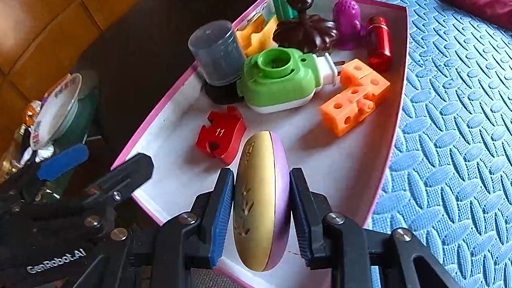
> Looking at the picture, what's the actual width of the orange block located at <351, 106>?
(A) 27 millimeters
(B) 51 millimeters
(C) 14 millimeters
(A) 27 millimeters
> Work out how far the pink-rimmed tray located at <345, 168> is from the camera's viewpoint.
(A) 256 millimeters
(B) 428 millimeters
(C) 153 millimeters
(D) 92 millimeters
(C) 153 millimeters
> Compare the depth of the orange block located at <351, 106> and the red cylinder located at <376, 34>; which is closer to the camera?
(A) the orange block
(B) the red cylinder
(A) the orange block
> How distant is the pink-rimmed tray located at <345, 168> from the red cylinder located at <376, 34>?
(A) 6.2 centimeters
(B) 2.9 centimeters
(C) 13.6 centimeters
(C) 13.6 centimeters
